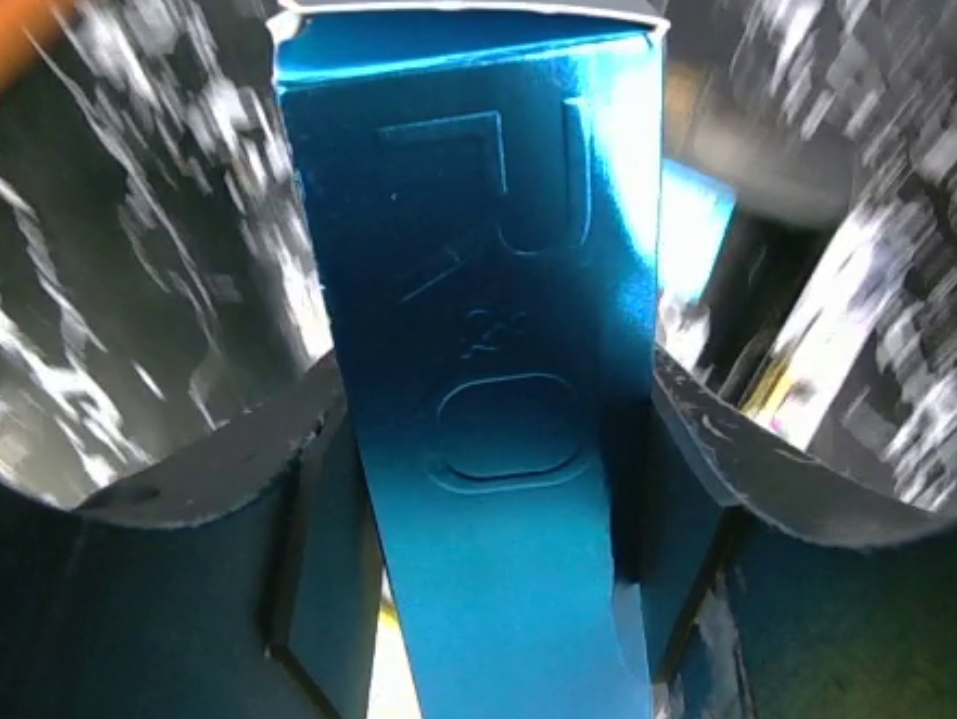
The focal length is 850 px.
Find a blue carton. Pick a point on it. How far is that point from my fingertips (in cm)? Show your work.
Where the fingertips would meet: at (517, 346), depth ≈ 14.9 cm
Blue carton: at (469, 59), depth ≈ 8.6 cm
Ahead = object depth - fingertip depth = 8.6 - 14.9 = -6.3 cm
Right of the fingertips ≈ -0.4 cm
Down from the fingertips ≈ -3.7 cm
Total distance = √(ahead² + right² + down²) = √((-6.3)² + (-0.4)² + (-3.7)²) = 7.3 cm
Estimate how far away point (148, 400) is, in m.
0.352
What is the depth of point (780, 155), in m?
0.423
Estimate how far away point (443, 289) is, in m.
0.098
